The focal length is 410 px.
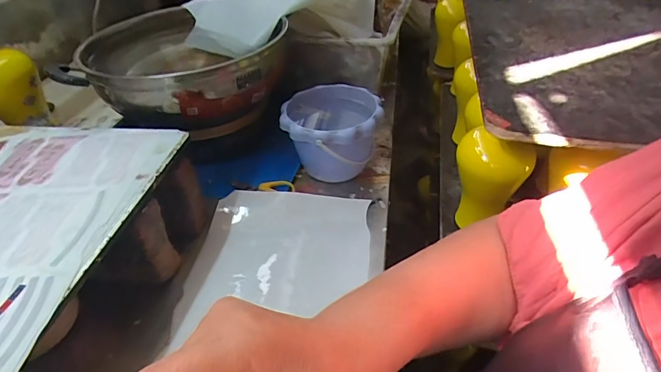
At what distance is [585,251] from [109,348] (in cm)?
48.5

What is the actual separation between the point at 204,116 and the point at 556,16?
70.0 centimetres

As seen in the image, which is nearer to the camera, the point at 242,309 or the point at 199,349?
the point at 199,349

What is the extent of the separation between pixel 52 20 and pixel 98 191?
0.827 meters

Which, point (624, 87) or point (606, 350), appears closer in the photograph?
point (606, 350)

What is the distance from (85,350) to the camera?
1.536 feet

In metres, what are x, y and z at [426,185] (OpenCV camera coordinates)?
(0.283, -0.001, 1.198)

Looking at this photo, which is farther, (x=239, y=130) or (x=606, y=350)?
(x=239, y=130)

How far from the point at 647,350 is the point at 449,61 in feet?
3.456

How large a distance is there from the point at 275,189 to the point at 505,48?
43.8cm

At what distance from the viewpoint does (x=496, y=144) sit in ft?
1.768

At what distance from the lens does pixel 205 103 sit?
57.5 centimetres

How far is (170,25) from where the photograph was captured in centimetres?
78.1

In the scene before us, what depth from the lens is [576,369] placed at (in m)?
0.196

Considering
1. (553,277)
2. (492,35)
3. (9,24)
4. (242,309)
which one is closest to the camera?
(242,309)

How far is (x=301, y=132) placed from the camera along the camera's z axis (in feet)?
1.900

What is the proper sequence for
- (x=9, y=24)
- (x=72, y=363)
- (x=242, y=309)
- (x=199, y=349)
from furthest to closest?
(x=9, y=24) > (x=72, y=363) > (x=242, y=309) > (x=199, y=349)

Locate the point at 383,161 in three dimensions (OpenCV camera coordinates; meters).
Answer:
(0.091, -0.042, 0.696)

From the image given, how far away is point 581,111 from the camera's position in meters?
0.501

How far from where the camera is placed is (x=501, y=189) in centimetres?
57.5

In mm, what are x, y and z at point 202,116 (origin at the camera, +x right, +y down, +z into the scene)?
(-187, -102, 593)

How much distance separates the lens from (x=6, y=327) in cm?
34.2

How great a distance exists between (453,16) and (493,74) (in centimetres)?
62.8
